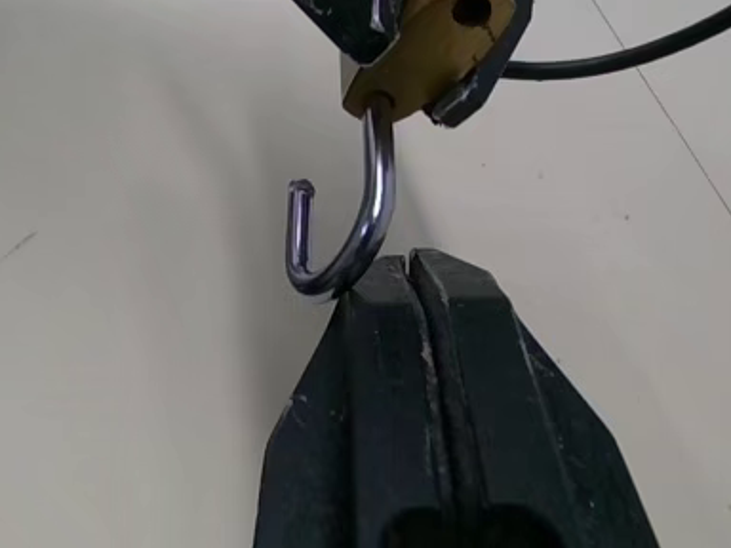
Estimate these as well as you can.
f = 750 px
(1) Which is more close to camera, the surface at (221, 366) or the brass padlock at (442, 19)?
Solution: The brass padlock at (442, 19) is closer to the camera.
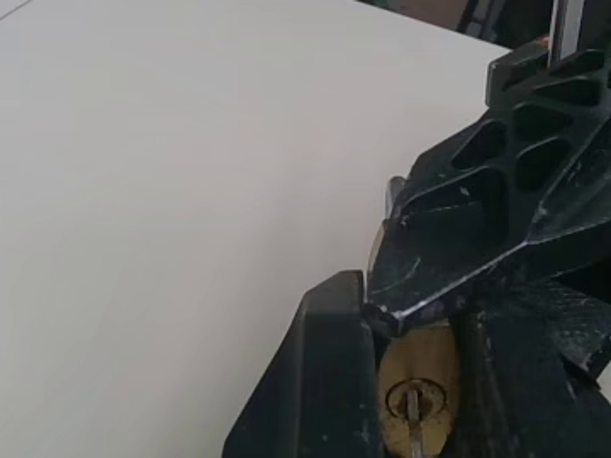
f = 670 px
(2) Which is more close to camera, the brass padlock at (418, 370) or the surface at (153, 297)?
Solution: The brass padlock at (418, 370) is closer to the camera.
